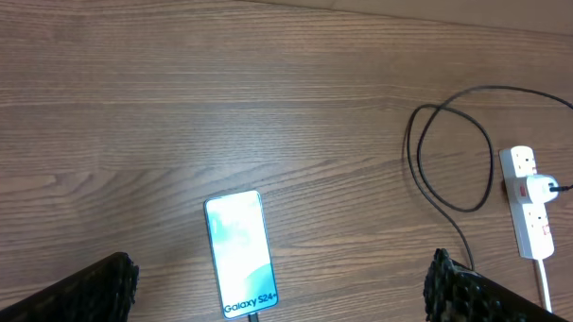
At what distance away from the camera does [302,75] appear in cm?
48.7

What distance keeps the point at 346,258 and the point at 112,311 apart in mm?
417

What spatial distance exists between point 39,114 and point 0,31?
0.112 meters

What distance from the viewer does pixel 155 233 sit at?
0.391m

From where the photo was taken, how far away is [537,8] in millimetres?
587

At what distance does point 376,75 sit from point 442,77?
0.145m

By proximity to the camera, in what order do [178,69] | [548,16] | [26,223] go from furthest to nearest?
1. [548,16]
2. [178,69]
3. [26,223]

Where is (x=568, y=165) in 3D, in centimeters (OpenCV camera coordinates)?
(59.6, 1.0, 64.5)

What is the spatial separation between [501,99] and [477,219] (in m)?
0.253

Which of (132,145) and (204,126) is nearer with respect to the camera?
(132,145)

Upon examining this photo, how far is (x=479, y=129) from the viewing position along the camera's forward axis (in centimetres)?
58.4

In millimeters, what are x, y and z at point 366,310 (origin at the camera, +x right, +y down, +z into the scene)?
(121, 226, 462)

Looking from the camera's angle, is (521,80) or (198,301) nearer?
(198,301)

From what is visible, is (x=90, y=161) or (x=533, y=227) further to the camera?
(x=533, y=227)

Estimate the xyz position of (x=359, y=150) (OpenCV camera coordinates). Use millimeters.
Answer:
(118, -17, 498)

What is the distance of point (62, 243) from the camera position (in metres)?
0.359

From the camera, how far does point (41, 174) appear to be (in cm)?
36.2

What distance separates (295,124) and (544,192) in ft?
1.484

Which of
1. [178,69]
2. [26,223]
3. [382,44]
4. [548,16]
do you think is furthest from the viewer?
[548,16]

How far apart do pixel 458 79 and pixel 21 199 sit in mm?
707

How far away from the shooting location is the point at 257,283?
0.411 metres

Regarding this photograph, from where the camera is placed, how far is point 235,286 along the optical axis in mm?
402

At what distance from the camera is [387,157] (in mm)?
512
